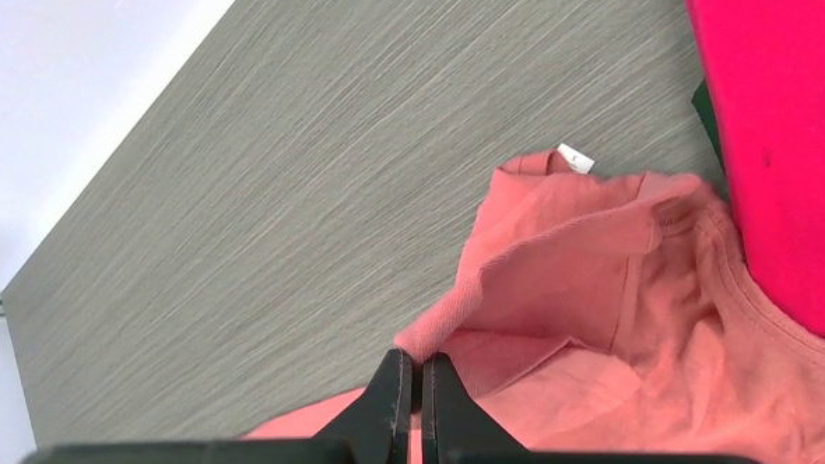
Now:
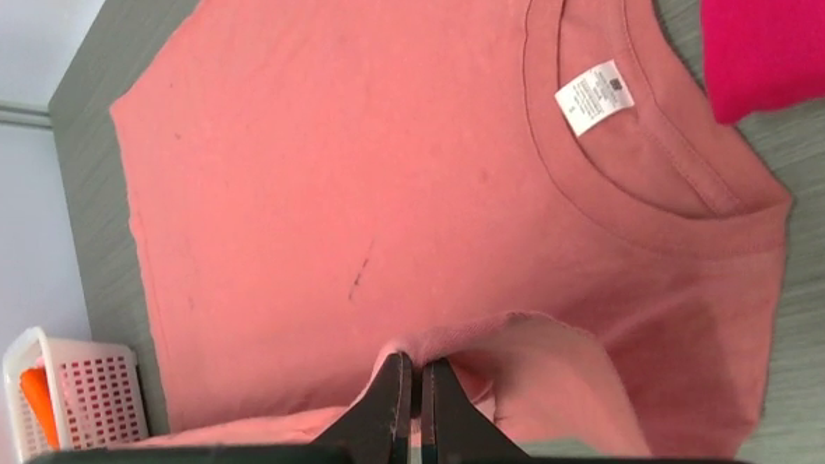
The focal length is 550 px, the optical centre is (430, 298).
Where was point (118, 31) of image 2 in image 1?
[93, 227]
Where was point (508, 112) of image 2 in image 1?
hidden
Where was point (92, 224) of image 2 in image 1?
[59, 417]
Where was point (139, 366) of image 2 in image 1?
out of view
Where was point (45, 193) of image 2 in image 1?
out of view
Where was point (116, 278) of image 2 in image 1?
out of view
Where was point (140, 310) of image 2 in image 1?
out of view
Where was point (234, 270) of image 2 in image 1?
hidden
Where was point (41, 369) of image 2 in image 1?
out of view
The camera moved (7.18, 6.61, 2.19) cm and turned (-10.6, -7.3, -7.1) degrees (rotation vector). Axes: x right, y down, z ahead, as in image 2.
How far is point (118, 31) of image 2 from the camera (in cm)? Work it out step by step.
Same point in image 1: (93, 227)
Lens distortion: small
Corrected for the turn = (93, 227) rotated by (10.6, 7.3, 7.1) degrees = (187, 91)
Disparity in x = 187 - 118 = 69 px
Pixels from centre = 187 - 430 = -243 px
Depth = (focal length · move right - pixels from centre · move ahead) / disparity = (550 · 7.18 - (-243) · 2.19) / 69 = (3949 - (-532.17)) / 69 = 4481.17 / 69 = 64.9 cm
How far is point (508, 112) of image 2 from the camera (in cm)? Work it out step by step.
Same point in image 1: hidden, so can't triangulate
Depth ≈ 31.0 cm
